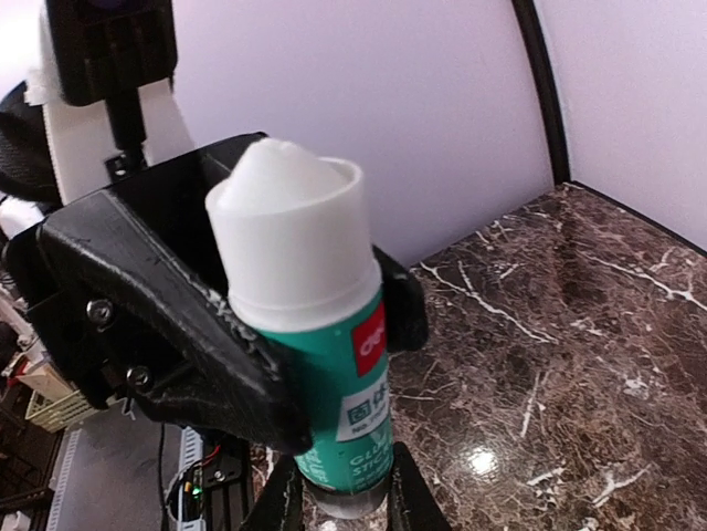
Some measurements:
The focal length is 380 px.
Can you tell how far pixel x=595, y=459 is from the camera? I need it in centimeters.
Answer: 28.2 centimeters.
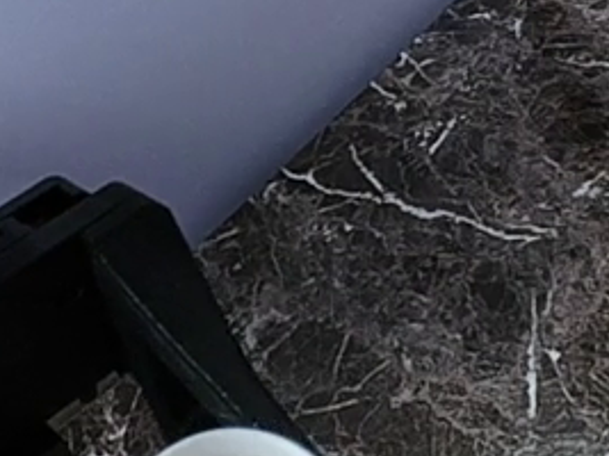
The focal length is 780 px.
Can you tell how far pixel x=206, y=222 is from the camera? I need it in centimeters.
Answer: 75.8 centimeters.
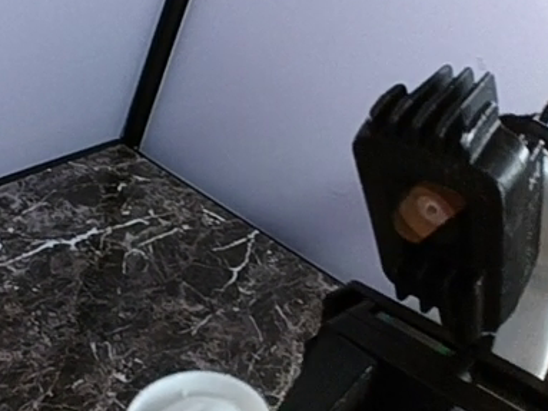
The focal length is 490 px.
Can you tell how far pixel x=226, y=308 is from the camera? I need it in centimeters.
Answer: 61.5 centimeters.
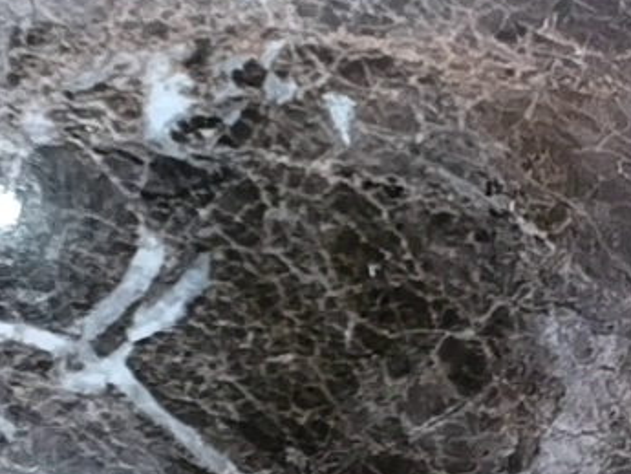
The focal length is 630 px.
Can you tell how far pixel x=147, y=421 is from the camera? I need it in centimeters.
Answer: 10.3 centimeters.
